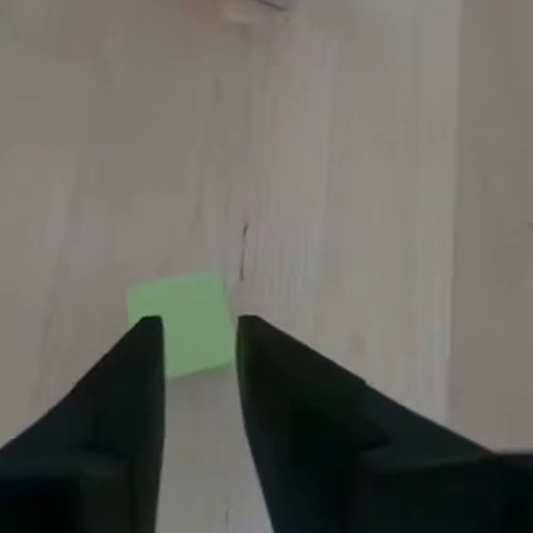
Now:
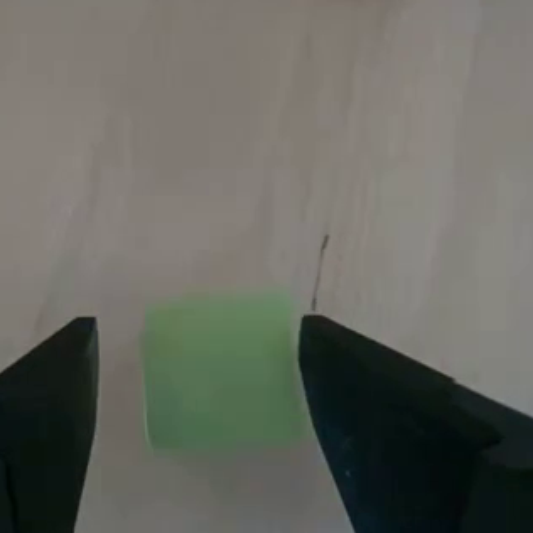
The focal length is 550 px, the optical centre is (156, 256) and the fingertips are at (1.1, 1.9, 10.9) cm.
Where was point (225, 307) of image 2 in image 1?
[177, 284]
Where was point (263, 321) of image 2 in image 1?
[206, 291]
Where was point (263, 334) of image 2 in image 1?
[206, 300]
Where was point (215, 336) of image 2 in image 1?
[172, 305]
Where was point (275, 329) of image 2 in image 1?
[214, 296]
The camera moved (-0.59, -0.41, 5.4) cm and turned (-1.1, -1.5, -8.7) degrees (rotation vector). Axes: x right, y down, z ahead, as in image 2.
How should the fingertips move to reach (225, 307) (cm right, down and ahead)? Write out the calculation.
In image 1: (177, 284)
Lens distortion: small
Without the rotation = (177, 284) rotated by (1.1, 1.5, 8.7) degrees = (188, 277)
Parallax in x = 188 - 225 = -37 px
Pixels from centre = 188 - 156 = 32 px
Depth = (focal length · move right - pixels from centre · move ahead) / parallax = (550 · (-0.59) - 32 · 5.4) / (-37) = (-324.5 - 172.8) / (-37) = -497.3 / (-37) = 13.4 cm
Right of the camera = (x - centre x) · depth / focal length = (225 - 156) · 13.4 / 550 = 1.7 cm
Down from the camera = (y - centre y) · depth / focal length = (307 - 256) · 13.4 / 550 = 1.2 cm
From the fingertips = (right, down, depth) - fingertips = (1.7, 1.2, 13.4) - (1.1, 1.9, 10.9) = (0.6, -0.7, 2.5) cm
Would the fingertips close on that exact spot? no
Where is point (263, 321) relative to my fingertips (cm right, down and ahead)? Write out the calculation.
In image 1: (206, 291)
Lens distortion: small
Without the rotation = (206, 291) rotated by (1.1, 1.5, 8.7) degrees = (215, 289)
Parallax in x = 215 - 263 = -48 px
Pixels from centre = 215 - 156 = 59 px
Depth = (focal length · move right - pixels from centre · move ahead) / parallax = (550 · (-0.59) - 59 · 5.4) / (-48) = (-324.5 - 318.6) / (-48) = -643.1 / (-48) = 13.4 cm
Right of the camera = (x - centre x) · depth / focal length = (263 - 156) · 13.4 / 550 = 2.6 cm
Down from the camera = (y - centre y) · depth / focal length = (321 - 256) · 13.4 / 550 = 1.6 cm
From the fingertips = (right, down, depth) - fingertips = (2.6, 1.6, 13.4) - (1.1, 1.9, 10.9) = (1.5, -0.3, 2.5) cm
Would the fingertips close on that exact spot? no
